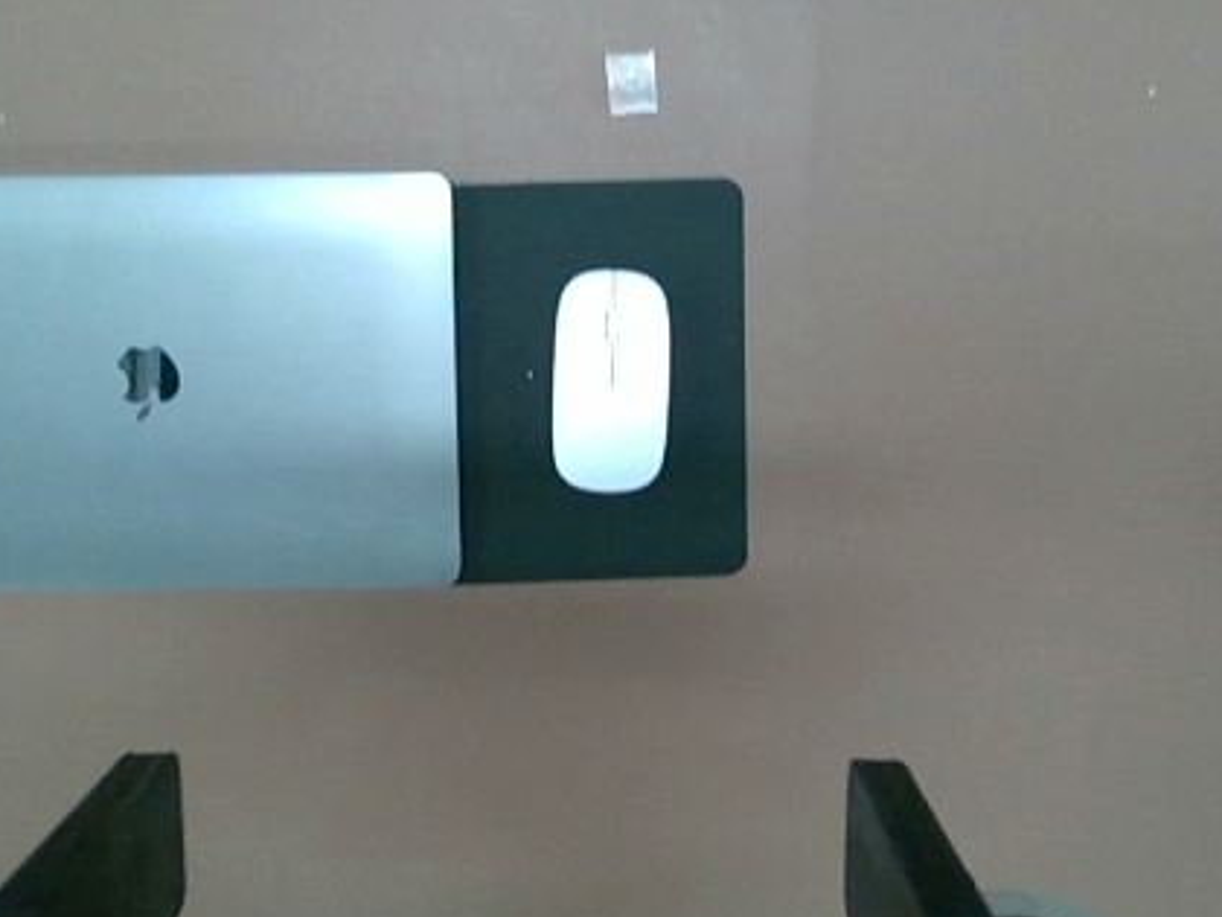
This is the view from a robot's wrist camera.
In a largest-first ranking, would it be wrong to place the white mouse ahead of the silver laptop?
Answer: yes
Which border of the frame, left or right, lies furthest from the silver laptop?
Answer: right
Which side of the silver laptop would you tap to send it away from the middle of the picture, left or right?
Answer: right
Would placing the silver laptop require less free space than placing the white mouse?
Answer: no
